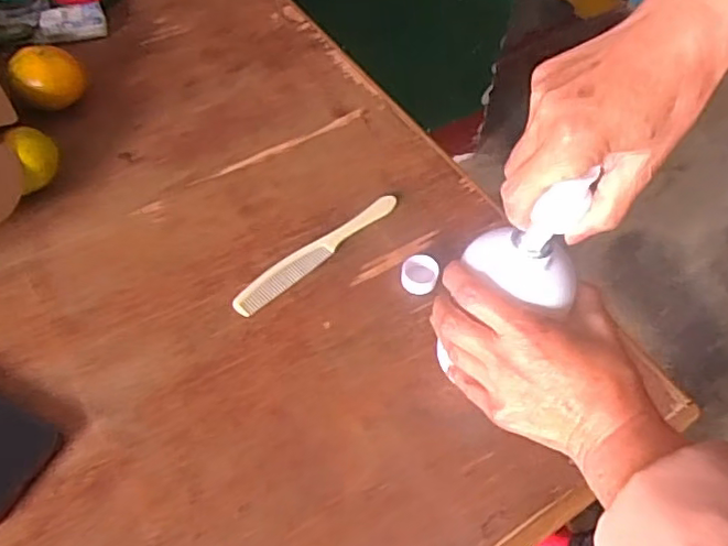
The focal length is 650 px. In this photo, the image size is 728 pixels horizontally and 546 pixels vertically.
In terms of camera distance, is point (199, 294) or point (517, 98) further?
point (517, 98)

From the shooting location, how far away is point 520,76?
175.4 cm

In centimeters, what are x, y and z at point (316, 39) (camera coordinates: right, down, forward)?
(-5.3, -26.4, 73.7)

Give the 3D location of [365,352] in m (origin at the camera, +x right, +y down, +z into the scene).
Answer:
(0.001, 0.063, 0.517)

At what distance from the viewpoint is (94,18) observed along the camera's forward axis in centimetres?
72.2

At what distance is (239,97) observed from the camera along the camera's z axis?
0.683 metres

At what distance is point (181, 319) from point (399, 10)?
0.838 metres

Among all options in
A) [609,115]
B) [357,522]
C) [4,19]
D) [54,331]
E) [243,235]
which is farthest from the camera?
[4,19]

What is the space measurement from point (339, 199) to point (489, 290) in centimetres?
24.5

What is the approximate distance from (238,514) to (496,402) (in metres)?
0.190

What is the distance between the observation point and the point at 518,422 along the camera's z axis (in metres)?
0.389

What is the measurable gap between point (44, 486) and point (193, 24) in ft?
1.730

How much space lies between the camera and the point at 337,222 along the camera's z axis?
1.922ft

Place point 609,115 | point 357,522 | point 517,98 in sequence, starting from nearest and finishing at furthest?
point 609,115 < point 357,522 < point 517,98

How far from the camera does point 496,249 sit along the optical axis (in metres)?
0.423

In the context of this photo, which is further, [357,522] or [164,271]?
[164,271]

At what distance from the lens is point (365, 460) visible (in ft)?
1.532

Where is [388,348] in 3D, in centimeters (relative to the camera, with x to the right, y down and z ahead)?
(1.9, 6.0, 52.0)

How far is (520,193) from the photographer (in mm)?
337

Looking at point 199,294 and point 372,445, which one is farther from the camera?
point 199,294

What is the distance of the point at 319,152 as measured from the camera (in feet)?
2.087

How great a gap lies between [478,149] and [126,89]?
109.9 centimetres

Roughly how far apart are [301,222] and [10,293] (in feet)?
0.807
